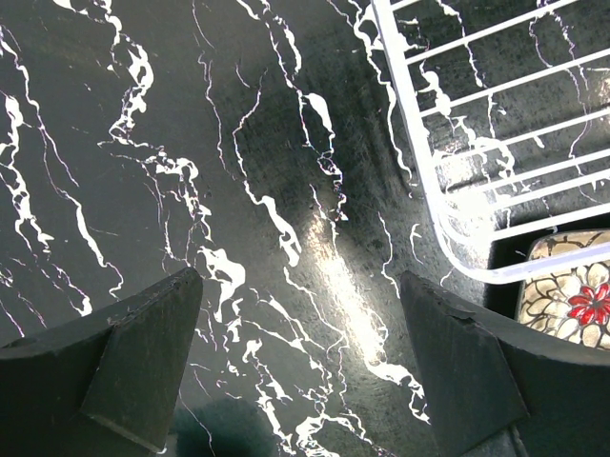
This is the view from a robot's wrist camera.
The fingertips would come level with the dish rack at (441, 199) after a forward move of 8.8 centimeters.
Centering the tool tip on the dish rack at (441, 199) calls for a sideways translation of 8.8 centimeters to the right.
